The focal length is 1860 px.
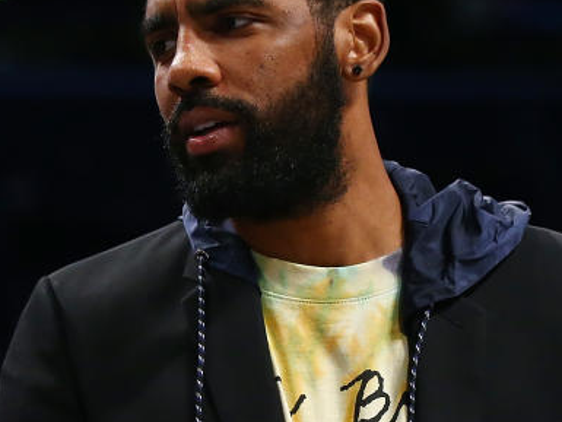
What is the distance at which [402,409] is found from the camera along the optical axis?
2104 mm

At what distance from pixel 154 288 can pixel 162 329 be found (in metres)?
0.05

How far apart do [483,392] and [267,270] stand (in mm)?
287

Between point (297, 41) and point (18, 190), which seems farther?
point (18, 190)

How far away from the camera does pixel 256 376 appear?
208cm

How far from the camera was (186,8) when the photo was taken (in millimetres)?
2071

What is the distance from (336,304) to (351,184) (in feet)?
0.46

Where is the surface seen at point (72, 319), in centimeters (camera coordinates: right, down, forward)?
(-24, 12, 213)

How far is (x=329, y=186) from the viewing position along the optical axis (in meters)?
2.13

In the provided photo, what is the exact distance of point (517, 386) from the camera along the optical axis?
210 cm

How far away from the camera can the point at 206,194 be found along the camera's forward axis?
208cm

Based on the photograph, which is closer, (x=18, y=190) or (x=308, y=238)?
(x=308, y=238)

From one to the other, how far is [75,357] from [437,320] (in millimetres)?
413

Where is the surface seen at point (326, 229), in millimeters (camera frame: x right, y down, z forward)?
(52, 22, 2155)

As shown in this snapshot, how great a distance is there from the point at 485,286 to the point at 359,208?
0.56 ft

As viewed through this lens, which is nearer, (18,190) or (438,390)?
(438,390)

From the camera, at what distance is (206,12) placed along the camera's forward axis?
206cm

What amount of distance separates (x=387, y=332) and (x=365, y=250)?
4.0 inches

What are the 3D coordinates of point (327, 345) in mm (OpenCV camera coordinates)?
(53, 153, 2129)

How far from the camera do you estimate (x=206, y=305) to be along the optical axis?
214 cm

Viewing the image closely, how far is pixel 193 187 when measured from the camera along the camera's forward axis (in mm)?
2093
